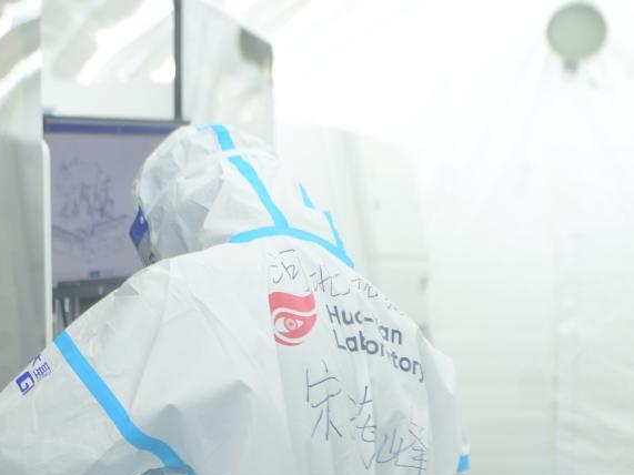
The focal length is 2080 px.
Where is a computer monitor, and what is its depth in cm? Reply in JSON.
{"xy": [96, 193], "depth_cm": 427.5}
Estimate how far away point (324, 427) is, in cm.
250.2
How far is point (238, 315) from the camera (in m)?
2.447
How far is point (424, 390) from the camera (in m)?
2.720
